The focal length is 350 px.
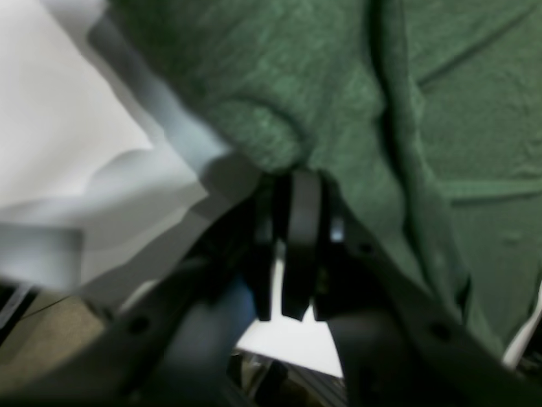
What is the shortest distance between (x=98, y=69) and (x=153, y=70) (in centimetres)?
1.4

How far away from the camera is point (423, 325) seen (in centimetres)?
6.2

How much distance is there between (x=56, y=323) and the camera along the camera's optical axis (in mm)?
836

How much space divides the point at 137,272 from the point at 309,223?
64 millimetres

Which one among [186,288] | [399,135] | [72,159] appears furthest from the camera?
[399,135]

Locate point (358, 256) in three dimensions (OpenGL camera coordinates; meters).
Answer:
(0.020, -0.012, -0.080)

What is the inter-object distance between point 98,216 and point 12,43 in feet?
0.156

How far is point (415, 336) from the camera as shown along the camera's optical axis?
59mm

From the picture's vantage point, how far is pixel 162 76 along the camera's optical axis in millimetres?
100

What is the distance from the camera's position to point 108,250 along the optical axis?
0.112 m

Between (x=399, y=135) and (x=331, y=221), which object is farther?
(x=399, y=135)

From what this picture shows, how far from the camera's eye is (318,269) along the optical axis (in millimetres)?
95

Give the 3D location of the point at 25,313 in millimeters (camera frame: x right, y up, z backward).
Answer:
(-528, -238, -789)

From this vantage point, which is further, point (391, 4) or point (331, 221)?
point (391, 4)

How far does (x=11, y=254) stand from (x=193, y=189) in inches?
2.05

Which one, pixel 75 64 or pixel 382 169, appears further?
pixel 382 169

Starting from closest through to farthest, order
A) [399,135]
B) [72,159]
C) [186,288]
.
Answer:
[186,288]
[72,159]
[399,135]

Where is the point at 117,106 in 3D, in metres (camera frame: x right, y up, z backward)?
(-0.043, 0.027, -0.102)

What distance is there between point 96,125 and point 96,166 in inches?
0.45

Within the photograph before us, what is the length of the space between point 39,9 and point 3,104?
2.4cm

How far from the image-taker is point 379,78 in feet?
0.487

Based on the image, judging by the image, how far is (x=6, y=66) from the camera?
3.36 inches

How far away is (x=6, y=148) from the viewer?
0.090 meters
